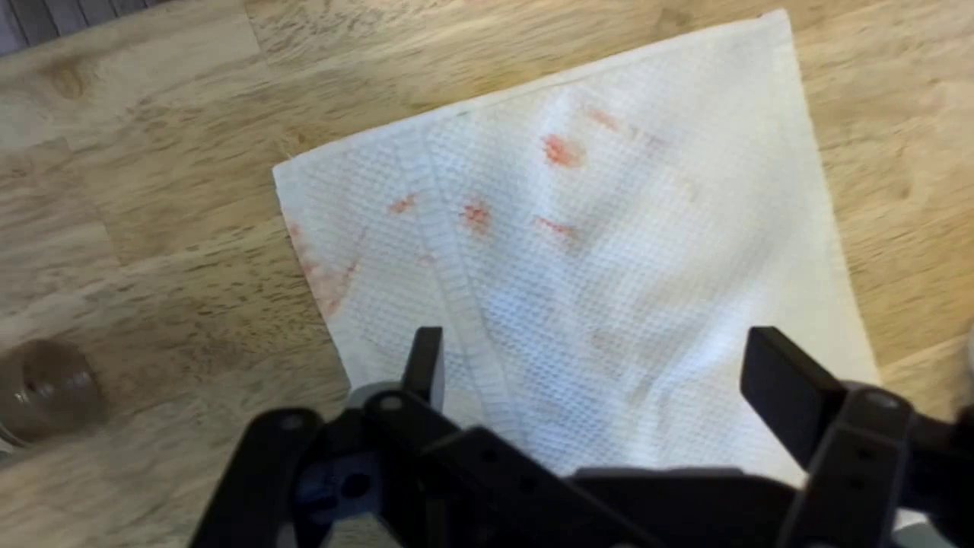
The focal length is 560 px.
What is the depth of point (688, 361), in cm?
29.9
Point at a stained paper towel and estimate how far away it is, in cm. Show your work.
Location: (578, 251)
Edges: (341, 361), (837, 235)
Size in pixels = sqrt((837 - 341)**2 + (361 - 235)**2) = 512 px
True size ~ 27.3 cm
Depth = focal length * true size / size in pixels = 560 * 27.3 / 512 = 29.9 cm
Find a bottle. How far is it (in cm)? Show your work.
Location: (47, 393)
Edges: (30, 340), (58, 437)
Size in pixels = sqrt((58 - 30)**2 + (437 - 340)**2) = 101 px
True size ~ 4.7 cm
Depth = focal length * true size / size in pixels = 560 * 4.7 / 101 = 26.1 cm
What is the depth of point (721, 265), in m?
0.297
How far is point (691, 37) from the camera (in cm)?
28.6
